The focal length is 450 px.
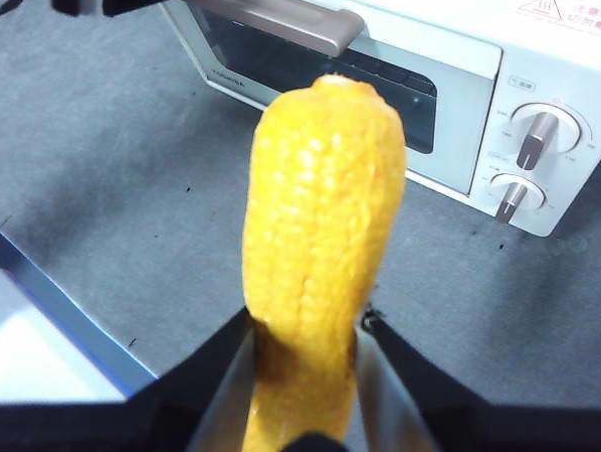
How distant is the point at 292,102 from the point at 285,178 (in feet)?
0.06

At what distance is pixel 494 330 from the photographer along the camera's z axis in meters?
0.36

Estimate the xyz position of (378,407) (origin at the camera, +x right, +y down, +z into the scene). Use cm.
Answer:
(1.8, 4.1, 10.3)

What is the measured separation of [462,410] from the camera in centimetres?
6.9

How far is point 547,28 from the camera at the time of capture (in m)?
0.21

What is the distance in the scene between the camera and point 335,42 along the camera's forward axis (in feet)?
0.84

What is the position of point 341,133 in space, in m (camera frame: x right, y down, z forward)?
(0.009, -0.020, 0.096)

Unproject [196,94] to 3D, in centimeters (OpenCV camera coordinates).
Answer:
(-12.0, -15.2, 52.6)

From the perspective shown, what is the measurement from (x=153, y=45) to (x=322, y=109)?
549mm

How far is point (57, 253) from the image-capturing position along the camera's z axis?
0.48 metres

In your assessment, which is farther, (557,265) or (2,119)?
(2,119)

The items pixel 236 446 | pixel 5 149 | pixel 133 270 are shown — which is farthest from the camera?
pixel 5 149

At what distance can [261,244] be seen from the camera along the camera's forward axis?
0.353 ft

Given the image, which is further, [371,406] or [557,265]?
[557,265]

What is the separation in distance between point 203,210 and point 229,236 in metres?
0.04

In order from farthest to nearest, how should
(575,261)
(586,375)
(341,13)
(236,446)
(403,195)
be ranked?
1. (403,195)
2. (575,261)
3. (586,375)
4. (341,13)
5. (236,446)

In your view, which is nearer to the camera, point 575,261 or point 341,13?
point 341,13

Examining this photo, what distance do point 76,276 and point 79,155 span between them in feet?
0.49

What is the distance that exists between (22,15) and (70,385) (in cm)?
54.7

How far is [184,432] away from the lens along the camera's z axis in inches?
2.84

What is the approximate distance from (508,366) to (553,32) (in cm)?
24.2

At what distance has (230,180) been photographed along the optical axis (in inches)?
18.40

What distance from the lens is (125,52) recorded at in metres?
0.58
